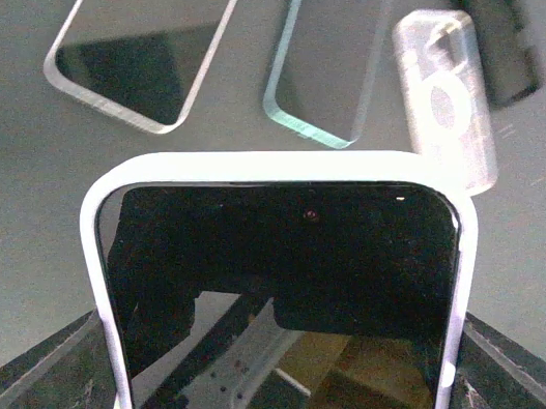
- Estimate depth: the surface at (407, 69).
- 0.329 m.
- What depth does the camera see the surface at (96, 236) at?
- 0.080 m.
- What's the range from the camera to the surface at (95, 45)?
- 0.211 m.
- Estimate depth: the surface at (214, 308).
- 0.089 m.
- Work out how far the surface at (536, 199) is from the camera's viewpoint.
- 0.410 m.
- The surface at (265, 246) — depth?
- 0.083 m.
